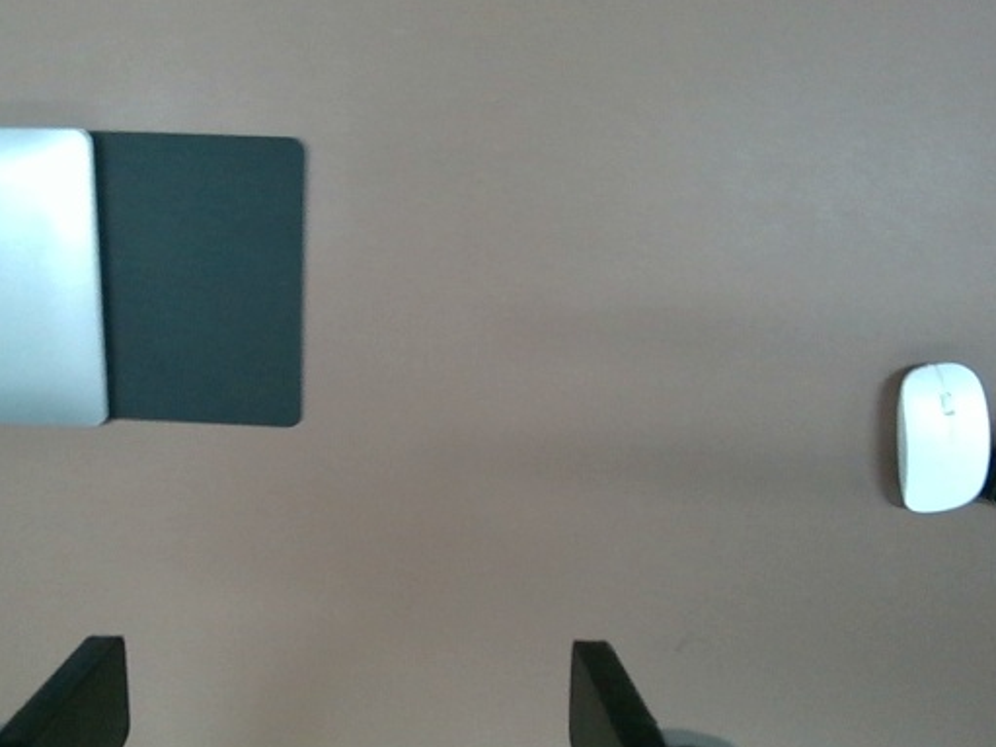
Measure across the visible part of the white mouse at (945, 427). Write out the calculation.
True size ≈ 10.9 cm
Opposite edges: (945, 363), (945, 510)
Size in the image = 510 - 363 = 147 px
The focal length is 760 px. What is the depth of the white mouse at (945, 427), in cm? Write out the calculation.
Distance = focal length · true size / size in the image = 760 · 10.9 / 147 = 56.4 cm
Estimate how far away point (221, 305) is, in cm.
54.9
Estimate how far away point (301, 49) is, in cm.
51.3
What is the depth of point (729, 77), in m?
0.510
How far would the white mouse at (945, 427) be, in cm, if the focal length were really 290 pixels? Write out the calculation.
Distance = focal length · true size / size in the image = 290 · 10.9 / 147 = 21.5 cm
